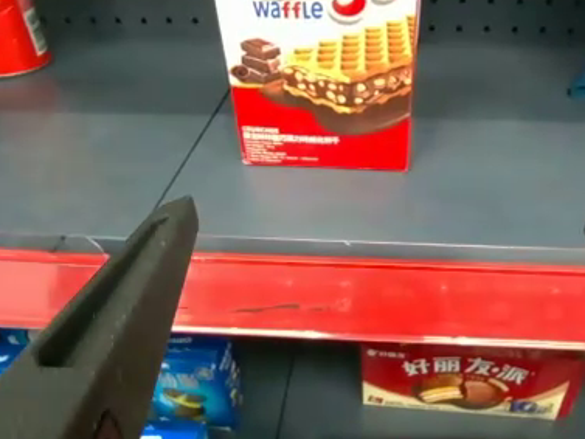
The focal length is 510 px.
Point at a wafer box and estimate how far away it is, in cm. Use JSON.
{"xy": [318, 8], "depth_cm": 25.8}
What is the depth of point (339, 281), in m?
0.248
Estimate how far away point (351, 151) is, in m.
0.307
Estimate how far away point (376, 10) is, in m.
0.260
